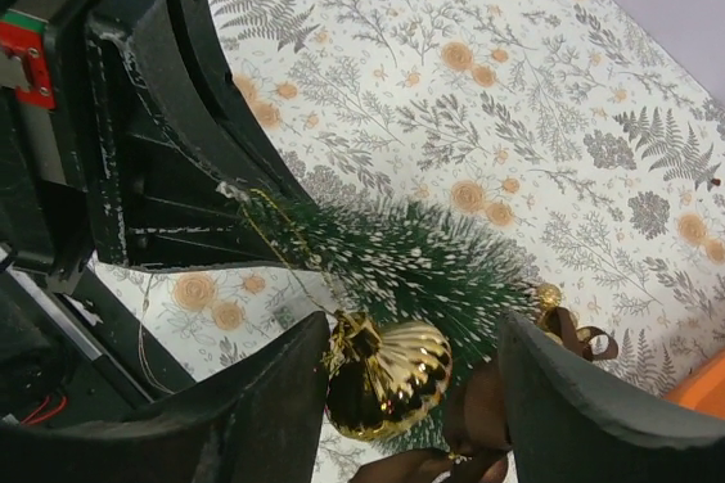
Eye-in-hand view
### Find the depth of the gold shell at (x=390, y=378). In meters, please. A rough figure will do.
approx. 0.14 metres

